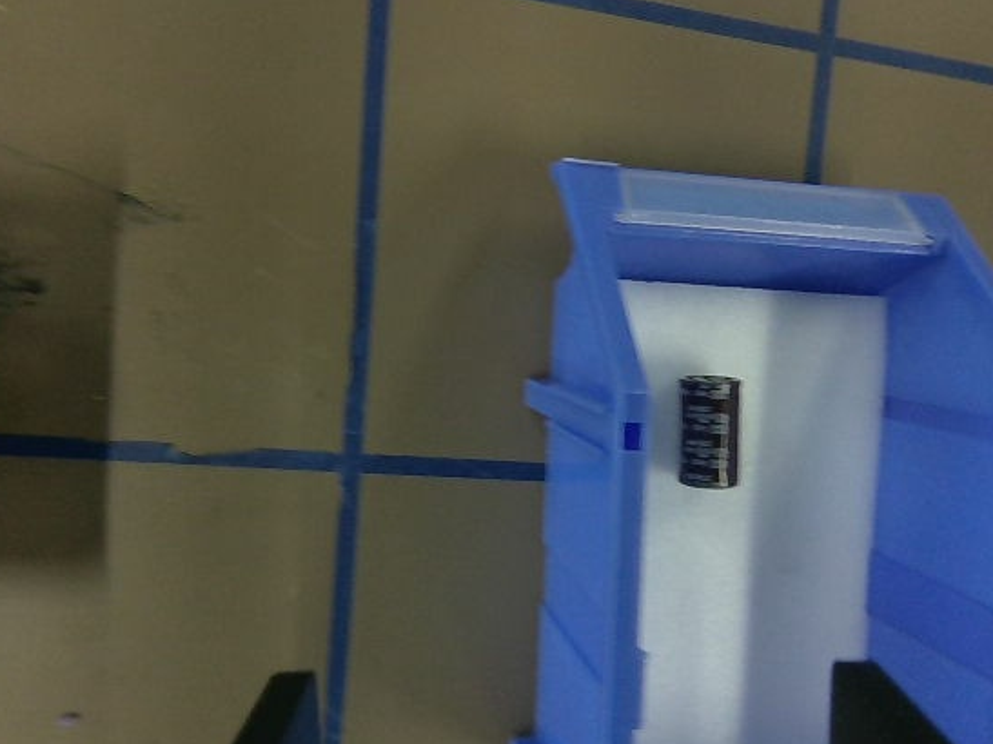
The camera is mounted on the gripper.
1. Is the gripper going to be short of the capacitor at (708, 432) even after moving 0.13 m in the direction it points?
yes
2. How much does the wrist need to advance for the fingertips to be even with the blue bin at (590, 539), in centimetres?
About 18.8 cm.
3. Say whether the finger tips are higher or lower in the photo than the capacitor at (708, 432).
The finger tips are lower in the photo.
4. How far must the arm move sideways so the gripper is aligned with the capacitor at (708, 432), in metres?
Looks like 0.090 m right.
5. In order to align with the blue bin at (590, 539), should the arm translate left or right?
Right, no doubt.
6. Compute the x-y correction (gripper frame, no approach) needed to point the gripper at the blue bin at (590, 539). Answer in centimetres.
Move 2.3 cm right and 2.8 cm down.
